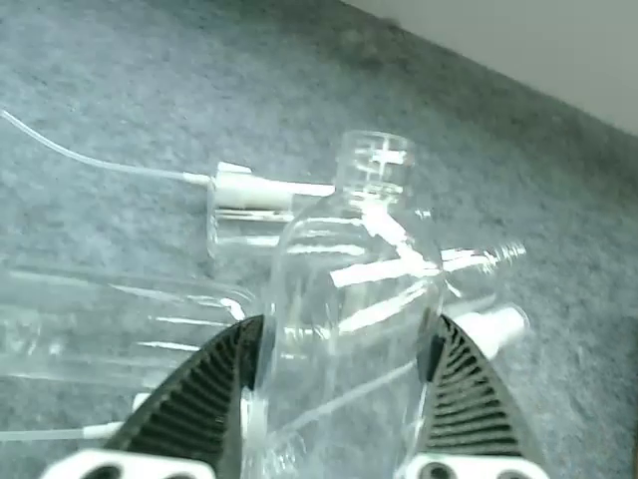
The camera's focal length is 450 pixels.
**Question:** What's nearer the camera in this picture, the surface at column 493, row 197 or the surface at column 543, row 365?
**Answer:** the surface at column 543, row 365

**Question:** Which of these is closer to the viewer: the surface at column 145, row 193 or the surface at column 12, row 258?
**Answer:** the surface at column 12, row 258

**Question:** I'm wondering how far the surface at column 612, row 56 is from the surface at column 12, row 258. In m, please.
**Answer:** roughly 0.425 metres

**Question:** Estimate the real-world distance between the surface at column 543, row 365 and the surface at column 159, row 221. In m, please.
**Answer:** roughly 0.204 metres

